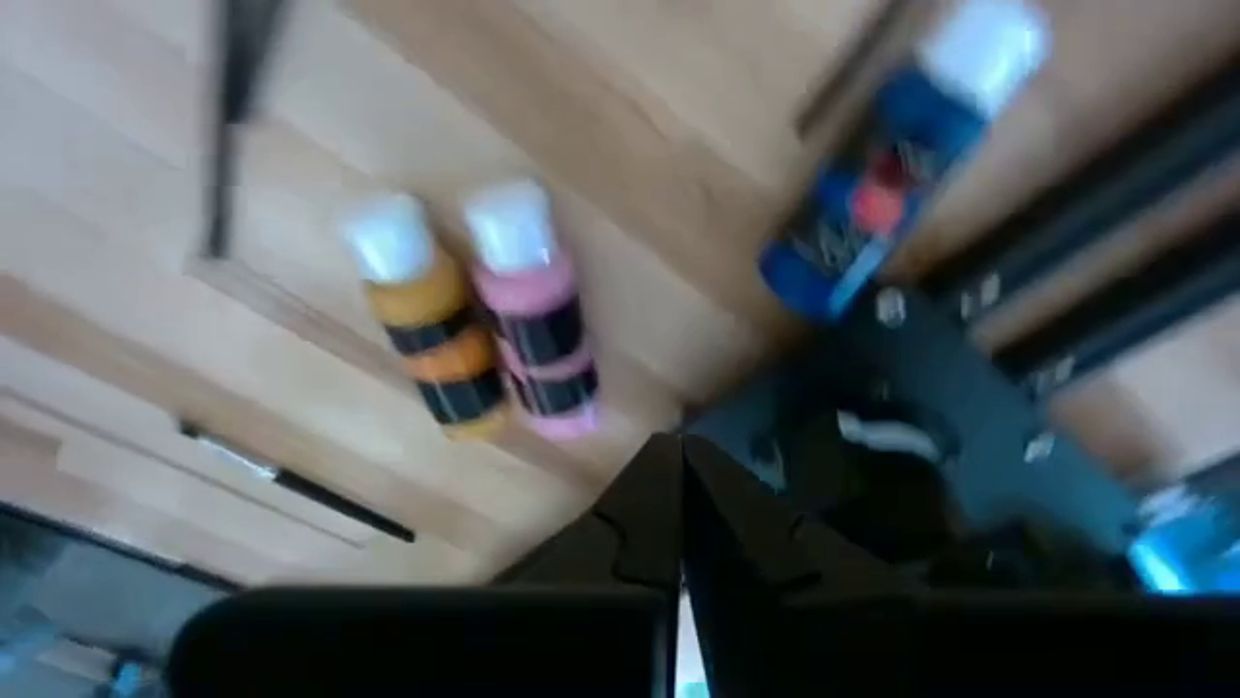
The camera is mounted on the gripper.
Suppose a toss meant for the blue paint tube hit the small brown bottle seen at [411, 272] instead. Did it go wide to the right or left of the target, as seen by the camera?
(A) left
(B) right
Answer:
A
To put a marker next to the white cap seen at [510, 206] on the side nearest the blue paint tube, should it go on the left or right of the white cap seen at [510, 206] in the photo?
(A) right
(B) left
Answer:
A
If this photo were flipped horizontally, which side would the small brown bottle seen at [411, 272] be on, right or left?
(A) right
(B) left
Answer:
A
